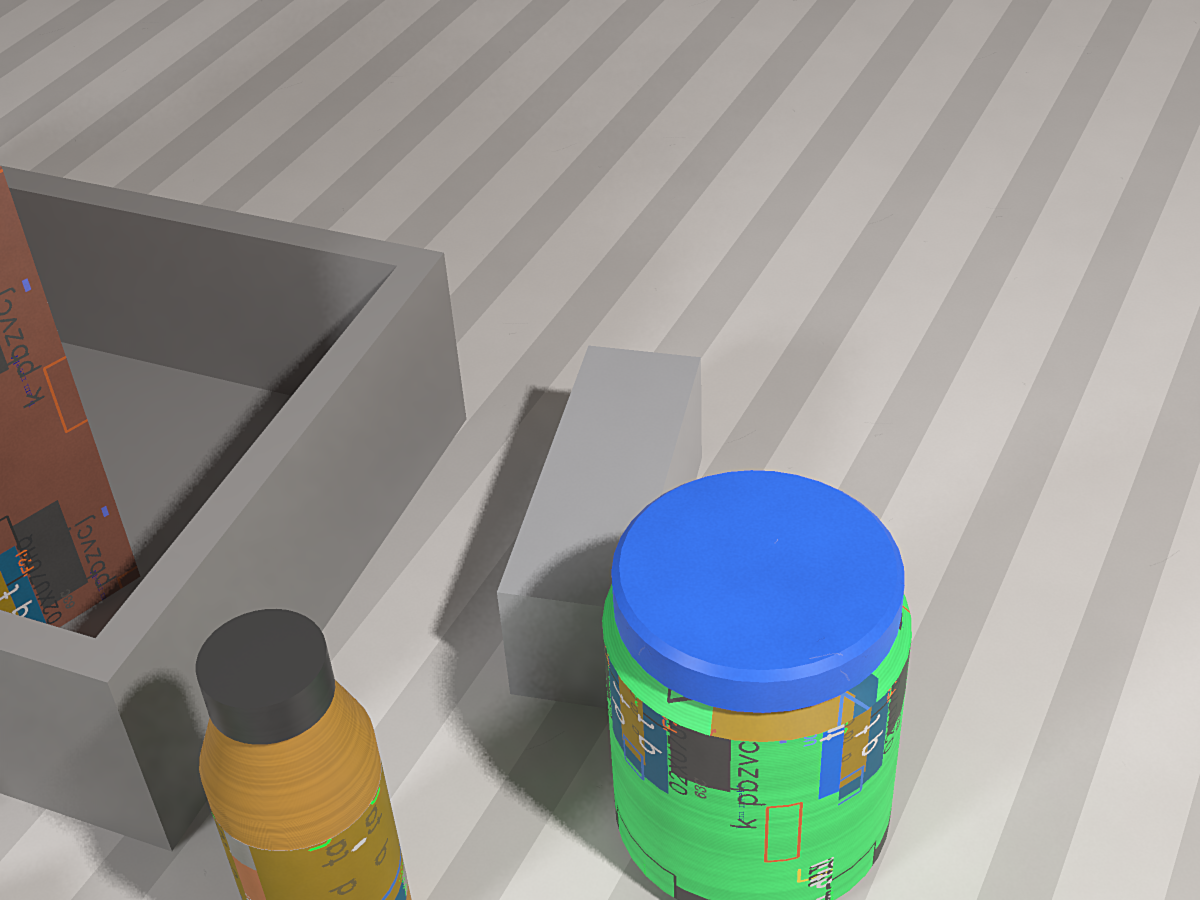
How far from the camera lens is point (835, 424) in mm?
596

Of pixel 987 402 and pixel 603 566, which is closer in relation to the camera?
pixel 603 566

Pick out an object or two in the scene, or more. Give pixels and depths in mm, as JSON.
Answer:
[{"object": "block", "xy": [586, 511], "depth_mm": 502}, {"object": "bottle", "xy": [293, 767], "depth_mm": 379}]

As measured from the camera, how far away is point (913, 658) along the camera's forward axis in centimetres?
51.2

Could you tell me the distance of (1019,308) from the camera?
2.105 ft

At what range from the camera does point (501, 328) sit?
648mm

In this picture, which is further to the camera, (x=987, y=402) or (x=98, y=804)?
(x=987, y=402)

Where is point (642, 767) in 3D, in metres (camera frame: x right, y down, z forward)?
(0.011, 0.081, 0.418)

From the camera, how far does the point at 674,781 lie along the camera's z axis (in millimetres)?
410

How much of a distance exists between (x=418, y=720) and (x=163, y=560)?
0.097m

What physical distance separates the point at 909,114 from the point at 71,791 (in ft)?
1.570

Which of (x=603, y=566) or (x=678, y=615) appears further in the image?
(x=603, y=566)

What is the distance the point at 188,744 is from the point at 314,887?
0.084 metres

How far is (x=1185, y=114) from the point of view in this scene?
74.1 cm

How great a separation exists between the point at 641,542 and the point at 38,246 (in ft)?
1.045

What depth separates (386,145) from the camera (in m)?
0.754

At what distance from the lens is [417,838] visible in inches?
18.55

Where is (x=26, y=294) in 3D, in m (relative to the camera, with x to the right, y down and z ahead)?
(-0.163, -0.044, 0.467)
